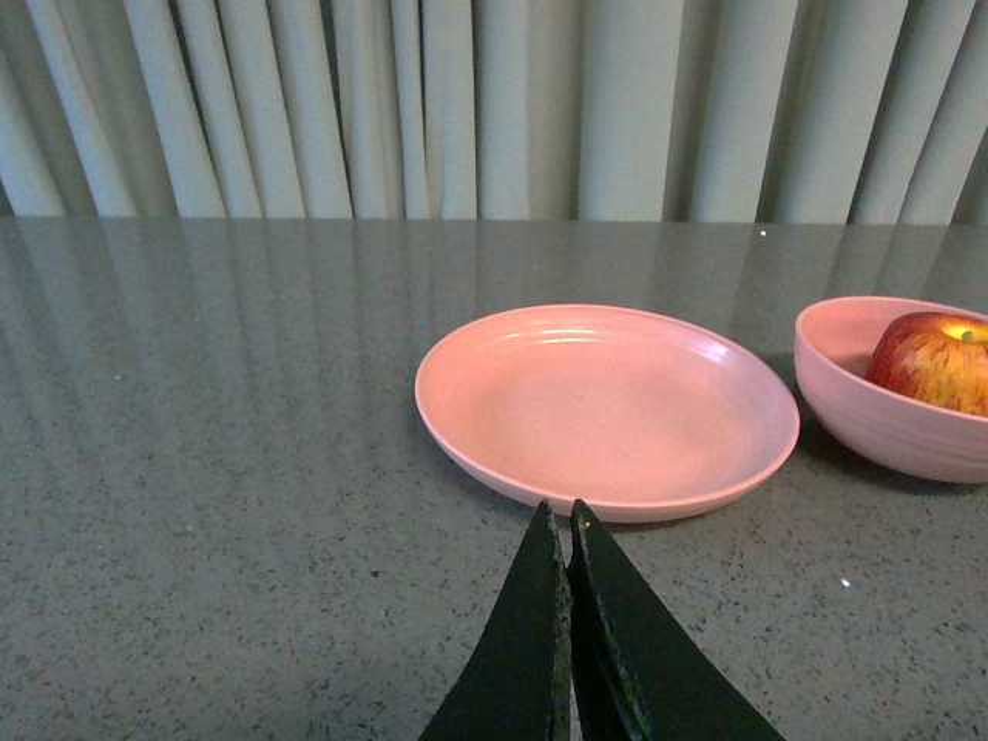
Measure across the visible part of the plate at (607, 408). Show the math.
Physical size: about 18.1 cm
Edge pixels: (415, 379), (793, 446)
Size in the image = sqrt((793 - 415)^2 + (446 - 379)^2) = 384 px
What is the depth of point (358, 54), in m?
0.60
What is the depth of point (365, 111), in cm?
63.0
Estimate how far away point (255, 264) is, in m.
0.56
